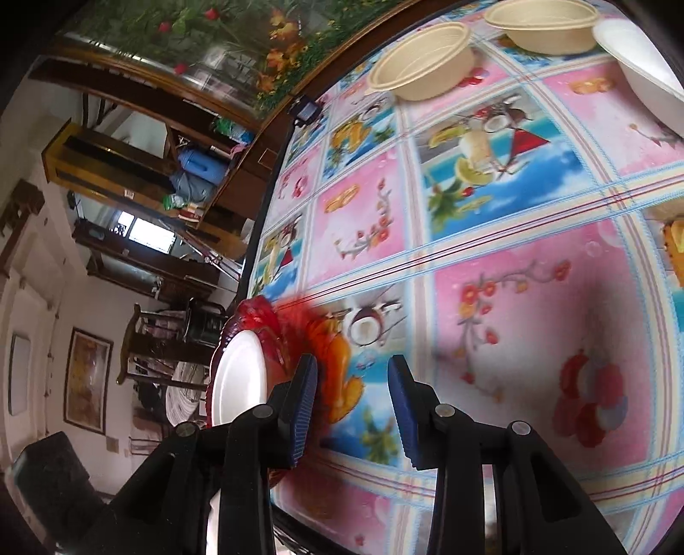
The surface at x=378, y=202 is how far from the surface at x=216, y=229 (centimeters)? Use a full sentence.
The real-world distance between the surface at x=216, y=229 and the surface at x=378, y=202 is approximately 210.5 cm.
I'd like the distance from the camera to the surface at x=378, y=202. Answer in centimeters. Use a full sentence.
The surface at x=378, y=202 has a depth from the camera of 22.8 cm.
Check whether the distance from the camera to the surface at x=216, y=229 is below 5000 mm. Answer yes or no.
Yes
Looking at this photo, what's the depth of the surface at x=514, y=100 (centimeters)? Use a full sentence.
In this image, the depth of the surface at x=514, y=100 is roughly 14.1 cm.
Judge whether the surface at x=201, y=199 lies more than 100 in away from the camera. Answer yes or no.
No
